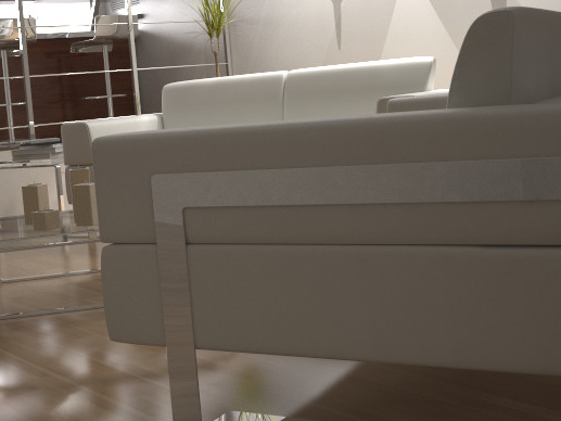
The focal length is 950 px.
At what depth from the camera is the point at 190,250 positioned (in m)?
1.69

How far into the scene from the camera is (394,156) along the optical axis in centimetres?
150

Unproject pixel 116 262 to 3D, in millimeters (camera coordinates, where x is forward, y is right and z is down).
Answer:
(1770, -307, 97)

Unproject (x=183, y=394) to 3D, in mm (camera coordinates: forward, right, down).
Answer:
(1738, -176, 331)

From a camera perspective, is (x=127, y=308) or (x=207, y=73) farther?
(x=207, y=73)

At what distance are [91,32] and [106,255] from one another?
5722mm

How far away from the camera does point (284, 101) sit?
15.1ft

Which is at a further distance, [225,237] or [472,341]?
[225,237]

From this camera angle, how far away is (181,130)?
169cm

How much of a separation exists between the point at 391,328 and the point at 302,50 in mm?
4532

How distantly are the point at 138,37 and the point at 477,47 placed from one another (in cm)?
615

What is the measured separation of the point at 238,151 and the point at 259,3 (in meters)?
4.73

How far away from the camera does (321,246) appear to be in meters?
1.58

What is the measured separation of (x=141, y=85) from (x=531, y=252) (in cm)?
634

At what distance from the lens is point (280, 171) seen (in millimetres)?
1586

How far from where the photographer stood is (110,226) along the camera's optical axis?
1.77 meters

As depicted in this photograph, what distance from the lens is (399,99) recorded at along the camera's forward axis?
10.4 feet

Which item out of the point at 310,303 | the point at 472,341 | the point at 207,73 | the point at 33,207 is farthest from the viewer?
the point at 207,73

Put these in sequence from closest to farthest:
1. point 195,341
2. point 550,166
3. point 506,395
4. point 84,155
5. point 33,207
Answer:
point 550,166 → point 195,341 → point 506,395 → point 33,207 → point 84,155

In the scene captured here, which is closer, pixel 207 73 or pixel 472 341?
pixel 472 341

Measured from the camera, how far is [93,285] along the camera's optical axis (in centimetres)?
340

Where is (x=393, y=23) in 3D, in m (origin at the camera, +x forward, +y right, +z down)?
(5.29, 0.62, -1.04)

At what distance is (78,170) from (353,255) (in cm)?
183
